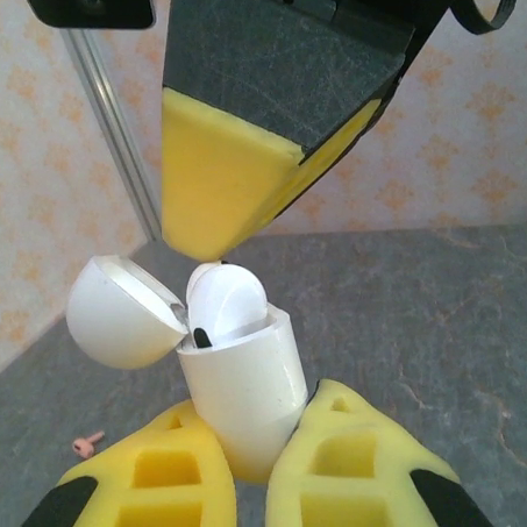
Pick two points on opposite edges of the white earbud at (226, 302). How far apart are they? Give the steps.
Physical size ≈ 1.4 cm
Edge pixels: (188, 308), (265, 297)
Apparent size = sqrt((265 - 188)^2 + (308 - 297)^2) = 78 px
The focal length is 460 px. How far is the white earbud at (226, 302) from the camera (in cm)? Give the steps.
Distance from the camera = focal length * physical size / apparent size = 460 * 1.4 / 78 = 8.3 cm
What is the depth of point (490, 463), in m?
0.343
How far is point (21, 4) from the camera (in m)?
0.712
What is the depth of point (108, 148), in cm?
86.2
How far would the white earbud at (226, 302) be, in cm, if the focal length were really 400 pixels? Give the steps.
Distance from the camera = focal length * physical size / apparent size = 400 * 1.4 / 78 = 7.2 cm
